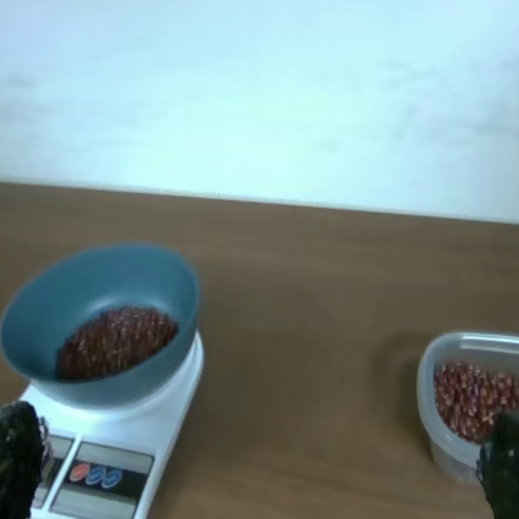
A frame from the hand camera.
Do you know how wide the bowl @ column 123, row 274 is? 6.5 in, roughly.
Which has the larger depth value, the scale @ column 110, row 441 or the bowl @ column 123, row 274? The bowl lies farther out.
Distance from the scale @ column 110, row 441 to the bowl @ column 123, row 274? It's about 6.4 in.
